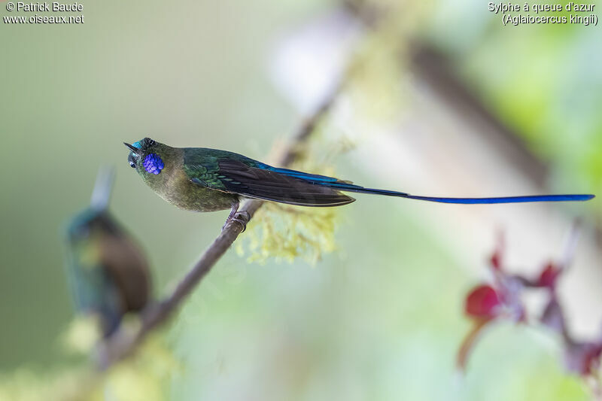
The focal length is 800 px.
The physical length of the hummingbird seen at [259, 183] comes to roughly 0.172 meters.
The physical width of the hummingbird seen at [259, 183] comes out to 0.023 meters.
